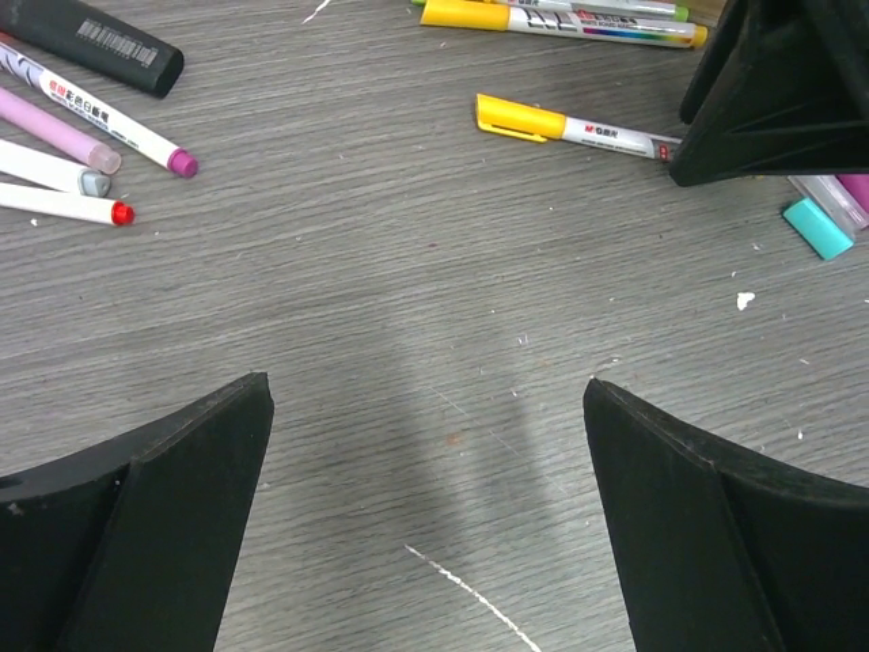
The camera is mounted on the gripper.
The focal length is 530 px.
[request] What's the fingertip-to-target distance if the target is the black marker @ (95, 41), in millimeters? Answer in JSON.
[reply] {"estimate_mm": 211}
